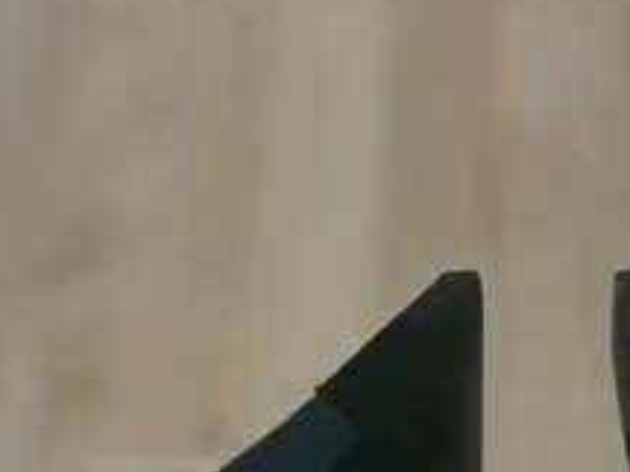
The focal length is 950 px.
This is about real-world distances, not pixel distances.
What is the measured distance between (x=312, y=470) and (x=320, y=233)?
27.9cm

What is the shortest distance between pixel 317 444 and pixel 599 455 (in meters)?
0.231

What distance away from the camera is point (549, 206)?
31.4 centimetres

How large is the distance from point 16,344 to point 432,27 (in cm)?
19.5

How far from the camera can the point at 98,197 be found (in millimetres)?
387

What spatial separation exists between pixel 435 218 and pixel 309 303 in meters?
0.052

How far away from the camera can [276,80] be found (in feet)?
1.244

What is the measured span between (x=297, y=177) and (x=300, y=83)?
0.042 metres

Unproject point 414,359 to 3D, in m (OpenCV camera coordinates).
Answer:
(0.009, 0.010, 0.082)

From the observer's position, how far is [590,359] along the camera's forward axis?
0.951ft

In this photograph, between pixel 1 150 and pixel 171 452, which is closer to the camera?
pixel 171 452

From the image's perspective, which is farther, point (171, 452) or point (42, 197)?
point (42, 197)

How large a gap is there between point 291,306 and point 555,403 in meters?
0.097

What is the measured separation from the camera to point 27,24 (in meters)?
0.443

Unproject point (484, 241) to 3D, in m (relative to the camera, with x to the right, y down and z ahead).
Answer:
(0.058, 0.002, 0.318)

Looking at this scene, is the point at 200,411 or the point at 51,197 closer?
the point at 200,411

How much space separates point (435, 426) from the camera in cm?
7.0

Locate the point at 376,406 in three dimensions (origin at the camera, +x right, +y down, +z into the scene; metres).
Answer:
(0.005, 0.013, 0.074)

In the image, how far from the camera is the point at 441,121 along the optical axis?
13.52 inches

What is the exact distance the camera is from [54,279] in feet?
1.242

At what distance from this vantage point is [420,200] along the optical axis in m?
0.334
